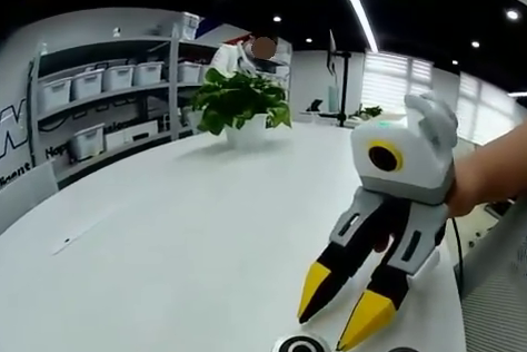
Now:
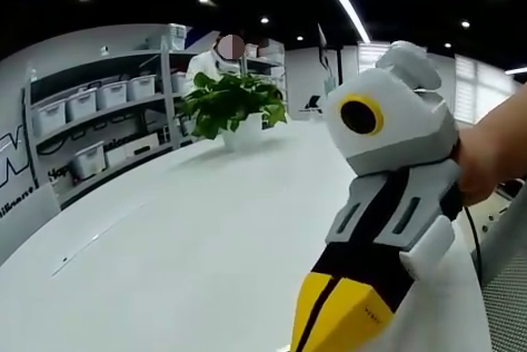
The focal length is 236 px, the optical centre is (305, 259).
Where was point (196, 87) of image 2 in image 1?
[206, 81]
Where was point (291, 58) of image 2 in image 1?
[298, 59]
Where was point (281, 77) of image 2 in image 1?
[286, 77]
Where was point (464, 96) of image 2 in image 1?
[463, 113]
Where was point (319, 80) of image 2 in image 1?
[323, 84]
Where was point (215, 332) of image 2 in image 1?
[227, 316]
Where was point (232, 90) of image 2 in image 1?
[242, 89]
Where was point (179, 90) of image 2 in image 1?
[184, 80]
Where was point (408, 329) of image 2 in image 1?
[396, 323]
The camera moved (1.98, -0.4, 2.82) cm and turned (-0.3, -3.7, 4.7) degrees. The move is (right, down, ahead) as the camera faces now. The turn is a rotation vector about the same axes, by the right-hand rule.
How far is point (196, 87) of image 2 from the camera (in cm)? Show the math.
In image 1: (206, 81)
Lens distortion: too large to triangulate
Depth ~ 57.2 cm
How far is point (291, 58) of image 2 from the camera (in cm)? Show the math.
In image 1: (298, 59)
Lens distortion: too large to triangulate
Depth ~ 369.2 cm
